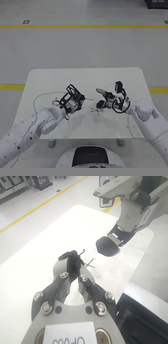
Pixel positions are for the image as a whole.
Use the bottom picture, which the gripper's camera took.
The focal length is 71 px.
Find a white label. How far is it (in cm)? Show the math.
Pixel: (69, 333)
Opposite edges: (44, 332), (94, 332)
Apparent size = 94 − 44 = 50 px
Actual size ≈ 3.3 cm
Distance from the camera = focal length × actual size ÷ apparent size = 71 × 3.3 ÷ 50 = 4.7 cm
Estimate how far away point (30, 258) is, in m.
0.420
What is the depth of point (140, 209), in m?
0.106
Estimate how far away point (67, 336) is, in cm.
4.5
